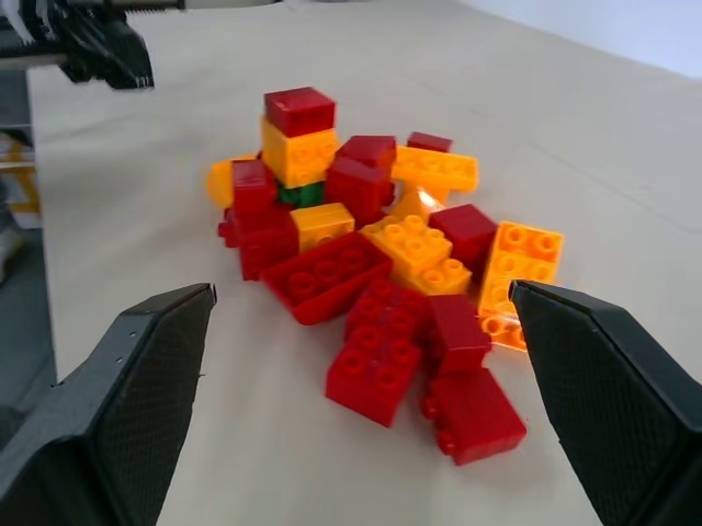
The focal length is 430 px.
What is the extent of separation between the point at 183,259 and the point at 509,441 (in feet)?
0.626

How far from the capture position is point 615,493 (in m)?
0.066

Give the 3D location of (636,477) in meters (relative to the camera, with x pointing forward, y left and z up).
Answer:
(0.062, -0.042, -0.031)

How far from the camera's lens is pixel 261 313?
22.3 centimetres

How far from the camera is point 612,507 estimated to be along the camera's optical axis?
67mm

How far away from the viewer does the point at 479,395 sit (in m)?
0.178

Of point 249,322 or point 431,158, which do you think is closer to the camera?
point 249,322

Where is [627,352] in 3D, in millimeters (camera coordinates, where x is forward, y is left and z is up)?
(65, -43, -14)

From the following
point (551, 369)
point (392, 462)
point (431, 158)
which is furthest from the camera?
point (431, 158)

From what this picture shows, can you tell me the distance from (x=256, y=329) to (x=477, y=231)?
0.427ft

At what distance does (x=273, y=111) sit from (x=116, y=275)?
4.93 inches

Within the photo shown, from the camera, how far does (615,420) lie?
0.216 feet

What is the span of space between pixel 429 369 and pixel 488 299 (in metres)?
0.050

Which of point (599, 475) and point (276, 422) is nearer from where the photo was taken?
point (599, 475)

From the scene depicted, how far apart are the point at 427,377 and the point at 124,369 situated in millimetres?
152

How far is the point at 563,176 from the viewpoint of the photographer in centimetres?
35.0

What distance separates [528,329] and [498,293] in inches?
4.87

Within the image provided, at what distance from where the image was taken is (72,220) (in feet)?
0.880

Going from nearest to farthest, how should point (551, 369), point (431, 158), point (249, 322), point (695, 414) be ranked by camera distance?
point (695, 414)
point (551, 369)
point (249, 322)
point (431, 158)

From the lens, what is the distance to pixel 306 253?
22.7 centimetres

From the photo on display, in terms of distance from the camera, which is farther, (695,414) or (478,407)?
(478,407)

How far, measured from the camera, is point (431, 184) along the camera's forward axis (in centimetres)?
28.2

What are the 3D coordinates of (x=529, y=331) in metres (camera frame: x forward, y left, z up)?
(0.095, -0.041, -0.015)
